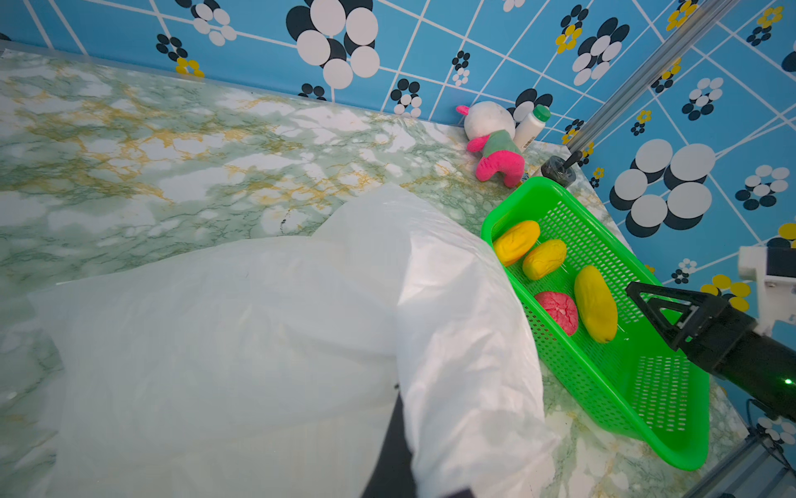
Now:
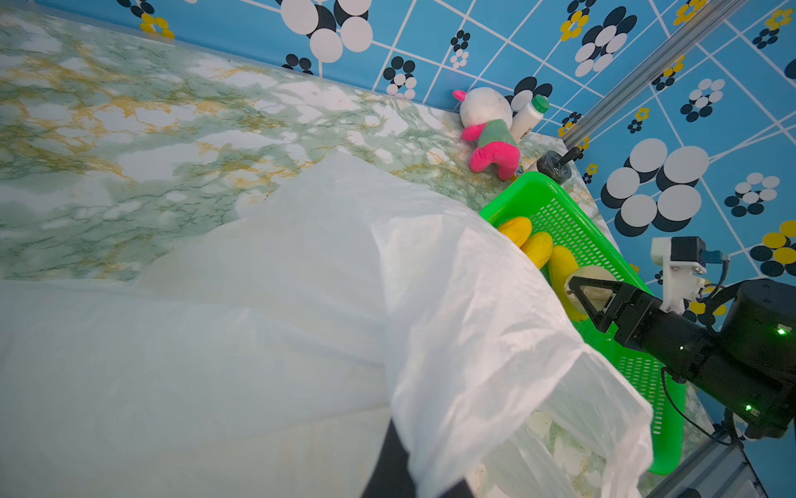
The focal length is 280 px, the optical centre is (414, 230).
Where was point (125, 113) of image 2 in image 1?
[165, 144]
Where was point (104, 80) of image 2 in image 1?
[146, 116]
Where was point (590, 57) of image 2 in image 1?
[587, 66]
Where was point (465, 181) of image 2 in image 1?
[472, 190]
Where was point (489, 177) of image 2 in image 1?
[496, 185]
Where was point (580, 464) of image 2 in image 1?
[604, 465]
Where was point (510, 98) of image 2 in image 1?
[512, 110]
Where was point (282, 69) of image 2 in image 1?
[298, 97]
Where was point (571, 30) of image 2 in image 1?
[566, 43]
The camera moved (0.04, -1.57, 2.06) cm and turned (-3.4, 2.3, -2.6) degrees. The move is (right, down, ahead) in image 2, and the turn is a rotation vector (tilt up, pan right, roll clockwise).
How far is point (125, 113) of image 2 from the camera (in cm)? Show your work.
In image 1: (165, 144)
Lens distortion: small, but non-square pixels can throw off triangulation
Estimated depth ~ 32.7 cm
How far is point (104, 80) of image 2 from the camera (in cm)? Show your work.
In image 1: (146, 116)
Lens distortion: small, but non-square pixels can throw off triangulation
Estimated depth ~ 33.3 cm
